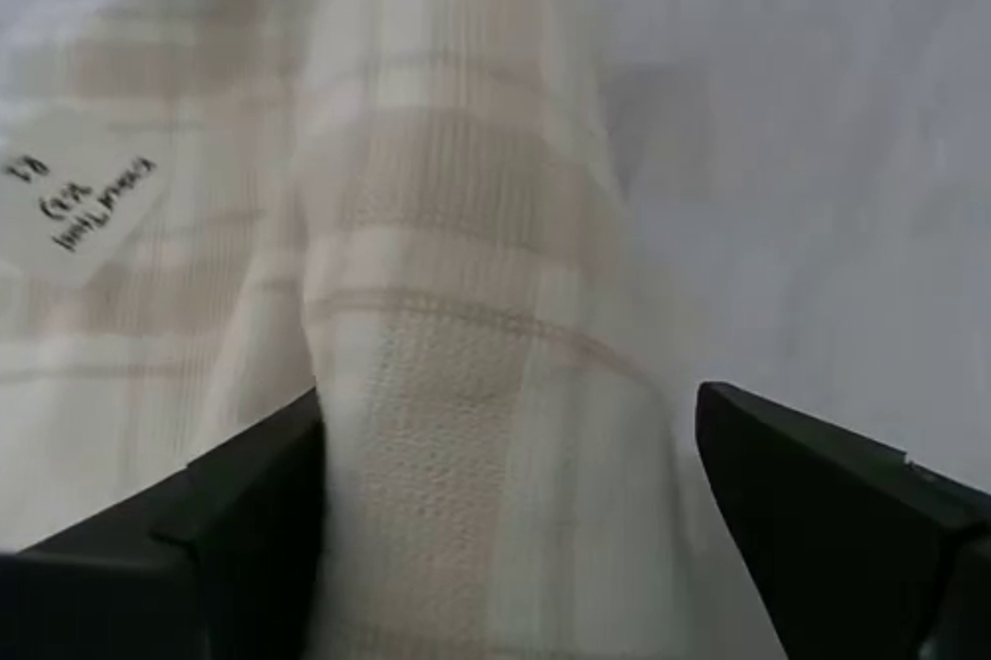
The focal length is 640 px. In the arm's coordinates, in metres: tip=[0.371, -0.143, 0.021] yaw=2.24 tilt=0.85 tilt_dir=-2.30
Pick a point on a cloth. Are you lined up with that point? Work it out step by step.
Cloth: pixel (376, 253)
Spot straight below the gripper: (522, 423)
Offset right in the picture ≈ -0.018 m
Offset up in the picture ≈ 0.018 m
Picture right, in the arm's axes = (cos(yaw), sin(yaw)) = (cos(2.24), sin(2.24)) = (-0.620, 0.784)
Picture up, in the arm's axes = (-sin(yaw), cos(yaw)) = (-0.784, -0.620)
Move = offset right × picture right + offset up × picture up = -0.018 × (-0.620, 0.784) + 0.018 × (-0.784, -0.620) = (-0.003, -0.025) m
Target = tip + move = (0.371, -0.143) + (-0.003, -0.025) = (0.368, -0.168) m
Distance to move = √((-0.003)² + (-0.025)²) = 0.025 m
Lined up (within 0.02 m)? 0.025 ≥ 0.02, so no
